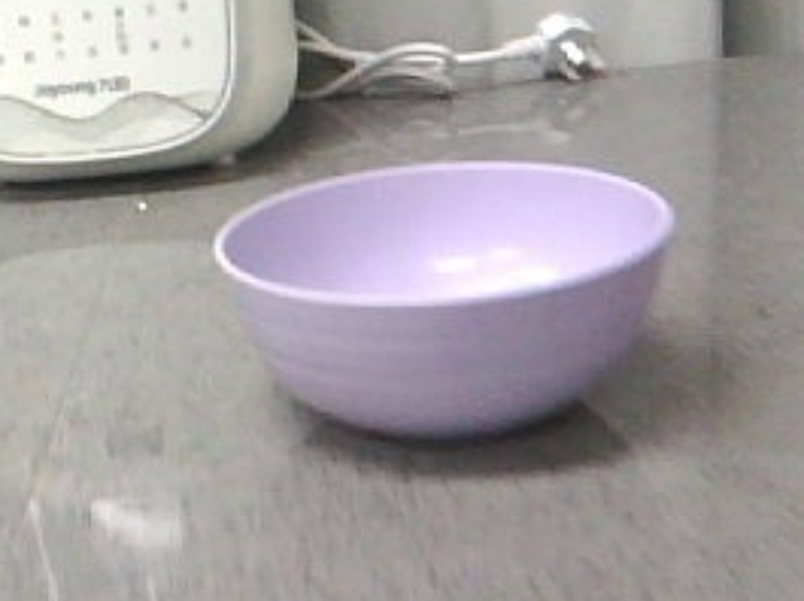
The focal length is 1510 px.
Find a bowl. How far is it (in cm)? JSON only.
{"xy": [417, 256], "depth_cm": 50.8}
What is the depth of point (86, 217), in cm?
71.0
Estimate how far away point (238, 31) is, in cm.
71.3
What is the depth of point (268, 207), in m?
0.488
